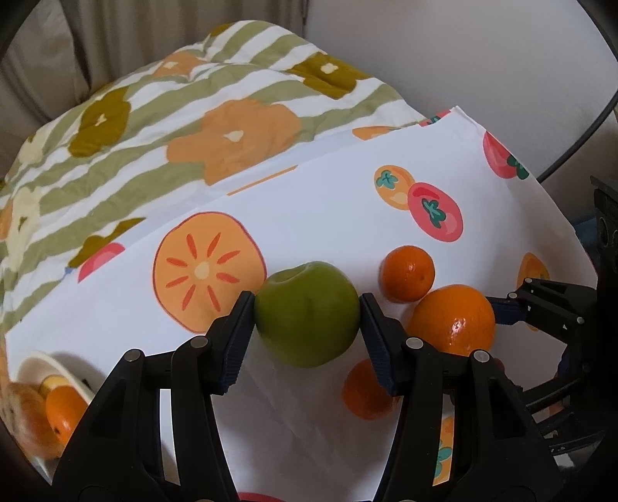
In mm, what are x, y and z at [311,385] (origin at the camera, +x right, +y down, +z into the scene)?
(3, 92, 126)

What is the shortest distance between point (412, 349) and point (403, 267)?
7.1 centimetres

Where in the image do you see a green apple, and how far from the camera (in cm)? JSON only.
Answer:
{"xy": [309, 313], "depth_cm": 9.3}

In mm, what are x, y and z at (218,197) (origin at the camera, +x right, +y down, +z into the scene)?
(-72, -31, 181)

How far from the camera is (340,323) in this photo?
0.097 metres

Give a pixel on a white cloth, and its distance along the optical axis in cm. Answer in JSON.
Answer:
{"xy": [328, 216], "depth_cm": 17.9}

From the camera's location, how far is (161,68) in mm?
558

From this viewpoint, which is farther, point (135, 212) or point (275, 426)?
point (135, 212)

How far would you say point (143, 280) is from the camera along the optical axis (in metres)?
0.143

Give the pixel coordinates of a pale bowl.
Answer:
(39, 359)

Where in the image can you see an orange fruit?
(62, 413)

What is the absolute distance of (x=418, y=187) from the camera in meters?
0.202

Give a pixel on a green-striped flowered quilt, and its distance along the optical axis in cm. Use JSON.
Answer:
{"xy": [193, 128], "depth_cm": 45.2}

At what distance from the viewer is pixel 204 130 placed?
17.72 inches

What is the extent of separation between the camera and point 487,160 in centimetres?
23.0

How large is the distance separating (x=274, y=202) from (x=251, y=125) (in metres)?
0.358

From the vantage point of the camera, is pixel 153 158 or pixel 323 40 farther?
pixel 323 40

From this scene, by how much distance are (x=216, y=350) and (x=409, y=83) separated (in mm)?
930

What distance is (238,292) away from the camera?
148mm

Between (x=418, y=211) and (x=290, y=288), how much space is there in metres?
0.145

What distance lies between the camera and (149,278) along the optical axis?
0.144 metres

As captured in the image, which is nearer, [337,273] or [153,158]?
[337,273]
